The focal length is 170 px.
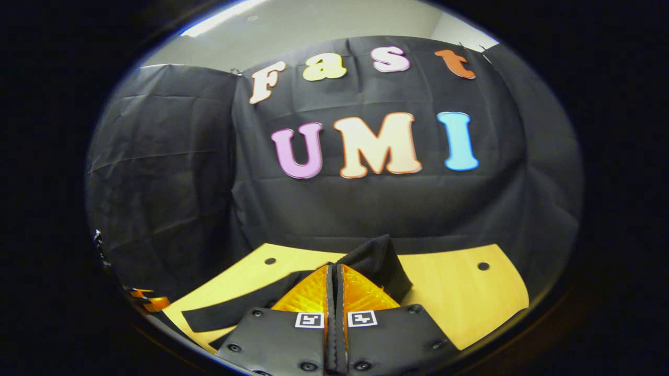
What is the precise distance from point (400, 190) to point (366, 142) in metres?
0.28

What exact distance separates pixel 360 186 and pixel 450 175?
412mm

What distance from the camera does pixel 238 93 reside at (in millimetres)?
823

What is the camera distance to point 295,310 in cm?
7.3

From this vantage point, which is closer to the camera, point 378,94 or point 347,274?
point 347,274

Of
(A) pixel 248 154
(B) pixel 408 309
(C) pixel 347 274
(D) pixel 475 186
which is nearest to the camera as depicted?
(B) pixel 408 309

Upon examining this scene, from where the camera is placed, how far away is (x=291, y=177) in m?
0.85

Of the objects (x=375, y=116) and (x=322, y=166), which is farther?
(x=322, y=166)

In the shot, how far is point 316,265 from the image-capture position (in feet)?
1.99

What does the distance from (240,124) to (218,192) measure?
1.669 ft

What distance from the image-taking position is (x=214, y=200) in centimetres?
86.1

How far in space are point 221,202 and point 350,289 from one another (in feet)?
3.54

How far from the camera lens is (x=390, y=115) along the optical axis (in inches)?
24.75

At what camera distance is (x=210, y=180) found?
2.701 ft

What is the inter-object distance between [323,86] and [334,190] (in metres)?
0.61

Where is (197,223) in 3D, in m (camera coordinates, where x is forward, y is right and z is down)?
(0.746, -0.753, 0.121)

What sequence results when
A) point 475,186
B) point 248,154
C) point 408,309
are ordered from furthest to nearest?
point 248,154
point 475,186
point 408,309

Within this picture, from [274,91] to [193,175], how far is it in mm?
710

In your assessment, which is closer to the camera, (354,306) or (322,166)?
(354,306)

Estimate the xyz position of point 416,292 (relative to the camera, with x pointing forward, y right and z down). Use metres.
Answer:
(0.386, 0.243, 0.286)

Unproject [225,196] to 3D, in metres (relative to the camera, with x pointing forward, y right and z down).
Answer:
(0.943, -0.666, -0.056)

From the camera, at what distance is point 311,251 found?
28.16 inches

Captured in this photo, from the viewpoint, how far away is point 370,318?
0.06m
